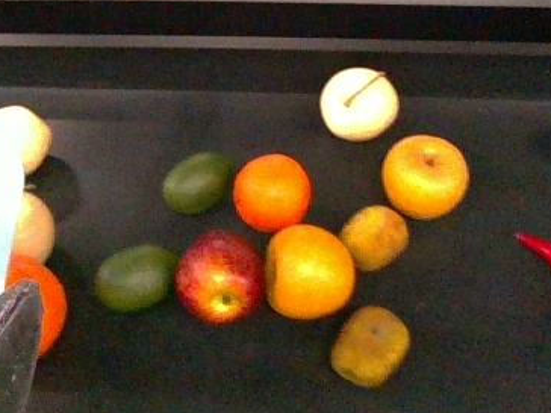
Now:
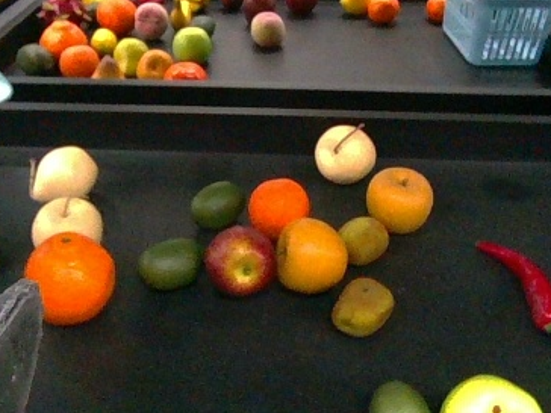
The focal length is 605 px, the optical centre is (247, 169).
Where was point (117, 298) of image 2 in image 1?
[73, 325]
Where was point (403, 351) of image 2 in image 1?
[417, 406]
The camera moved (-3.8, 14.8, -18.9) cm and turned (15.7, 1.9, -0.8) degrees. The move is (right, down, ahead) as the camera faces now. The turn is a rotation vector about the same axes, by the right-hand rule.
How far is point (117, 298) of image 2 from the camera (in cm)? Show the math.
Match in image 1: (73, 325)
Lens distortion: small
Corrected for the turn = (73, 325) rotated by (-15.7, -1.9, 0.8) degrees = (25, 520)
Parallax in y = 520 - 298 = 222 px
Pixels from centre = 520 - 169 = 351 px
Depth = (focal length * move down - pixels from centre * move ahead) / parallax = (605 * 14.8 - 351 * (-18.9)) / 222 = (8954 - (-6633.9)) / 222 = 15587.9 / 222 = 70.2 cm
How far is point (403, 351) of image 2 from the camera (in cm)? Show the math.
Match in image 1: (417, 406)
Lens distortion: small
Corrected for the turn = (417, 406) rotated by (-15.7, -1.9, 0.8) degrees = (417, 626)
Parallax in y = 626 - 351 = 275 px
Pixels from centre = 626 - 169 = 457 px
Depth = (focal length * move down - pixels from centre * move ahead) / parallax = (605 * 14.8 - 457 * (-18.9)) / 275 = (8954 - (-8637.3)) / 275 = 17591.3 / 275 = 64.0 cm
